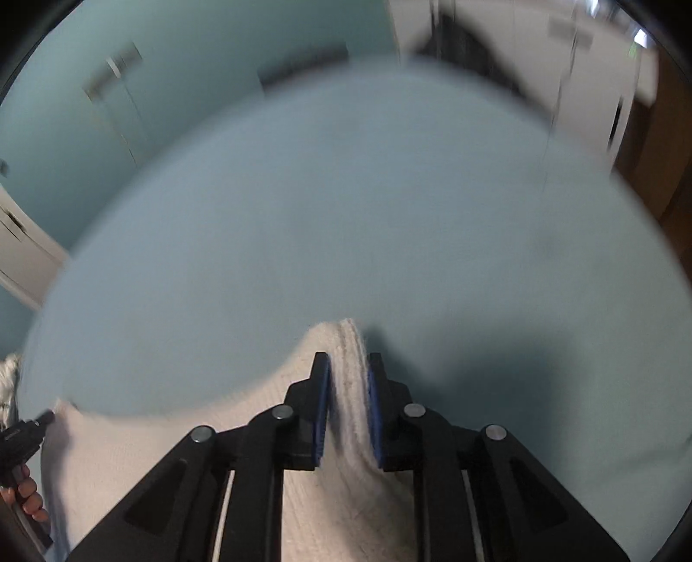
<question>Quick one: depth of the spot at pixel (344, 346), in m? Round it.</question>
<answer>0.13 meters</answer>
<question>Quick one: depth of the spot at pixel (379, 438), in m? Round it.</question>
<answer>0.07 meters</answer>
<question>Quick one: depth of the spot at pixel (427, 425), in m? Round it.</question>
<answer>0.07 meters</answer>
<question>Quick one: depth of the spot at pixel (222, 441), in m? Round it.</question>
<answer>0.07 meters</answer>
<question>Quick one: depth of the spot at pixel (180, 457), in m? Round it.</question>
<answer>0.05 meters</answer>
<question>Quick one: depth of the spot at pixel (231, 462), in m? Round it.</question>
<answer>0.06 meters</answer>
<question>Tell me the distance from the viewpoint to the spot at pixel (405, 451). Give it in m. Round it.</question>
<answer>0.07 meters</answer>
